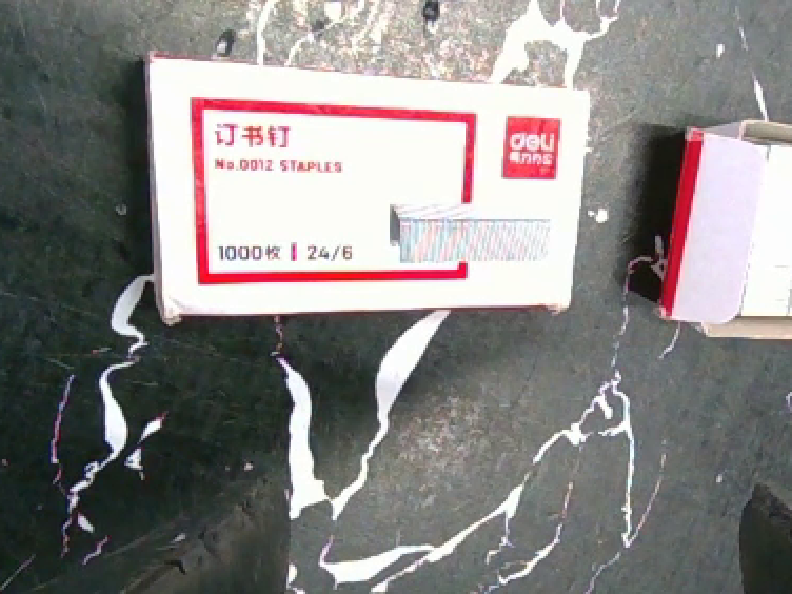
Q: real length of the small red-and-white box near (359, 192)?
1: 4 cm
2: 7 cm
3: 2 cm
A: 2
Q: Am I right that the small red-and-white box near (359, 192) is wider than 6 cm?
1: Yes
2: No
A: 2
